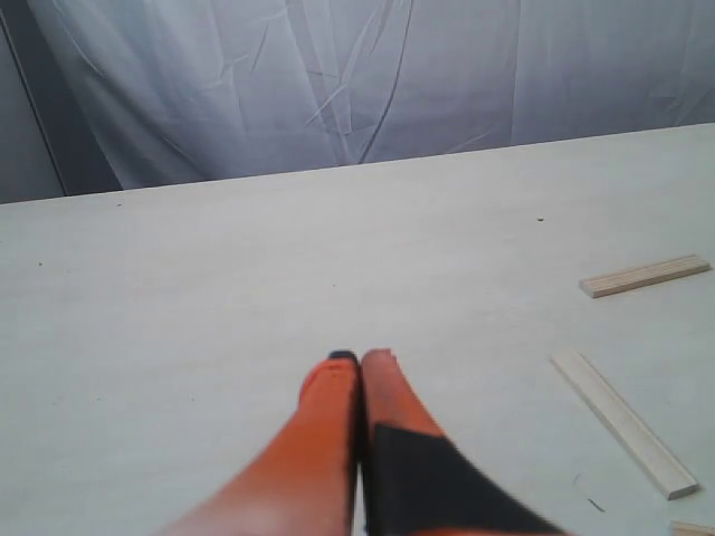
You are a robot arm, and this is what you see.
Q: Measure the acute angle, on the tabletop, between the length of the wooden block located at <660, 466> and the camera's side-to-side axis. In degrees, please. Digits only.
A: 75
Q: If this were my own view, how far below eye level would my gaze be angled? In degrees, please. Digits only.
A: 33
